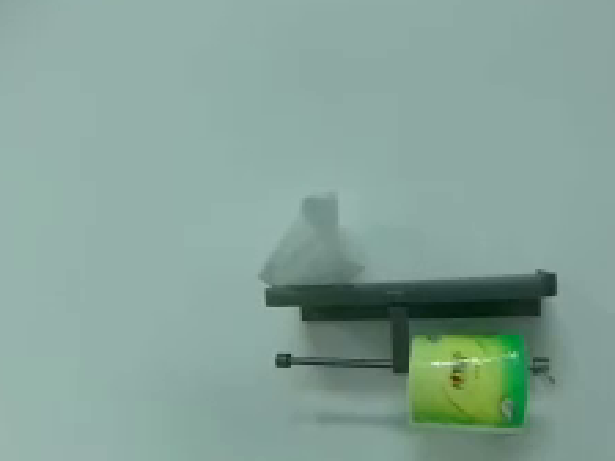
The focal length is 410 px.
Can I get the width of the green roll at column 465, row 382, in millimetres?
Approx. 108 mm.
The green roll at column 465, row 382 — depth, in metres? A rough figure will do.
Approx. 0.35 m.
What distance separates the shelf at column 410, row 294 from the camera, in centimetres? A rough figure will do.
Approx. 38 cm.
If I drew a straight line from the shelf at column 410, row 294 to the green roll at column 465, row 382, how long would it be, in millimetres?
Approx. 95 mm.
